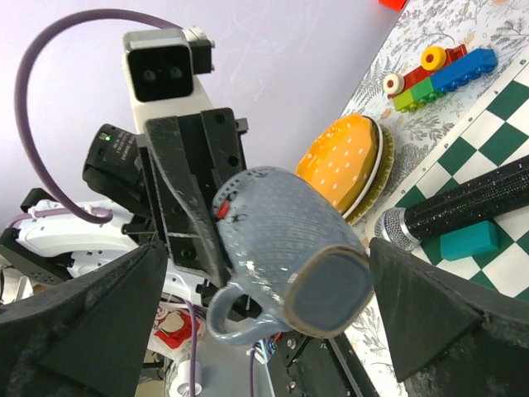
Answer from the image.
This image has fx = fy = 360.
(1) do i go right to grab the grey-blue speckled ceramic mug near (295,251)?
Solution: yes
